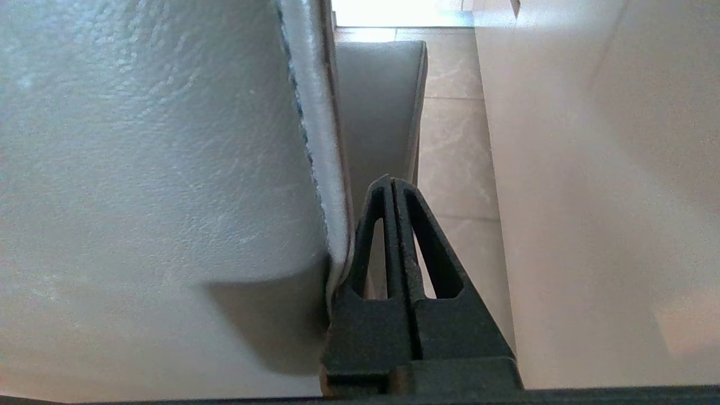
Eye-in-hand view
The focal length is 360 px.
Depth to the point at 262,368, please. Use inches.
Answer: 4.5 inches.
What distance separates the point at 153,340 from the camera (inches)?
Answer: 4.4 inches.
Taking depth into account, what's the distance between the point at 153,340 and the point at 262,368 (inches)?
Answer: 1.4 inches.
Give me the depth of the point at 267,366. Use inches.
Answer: 4.4 inches.
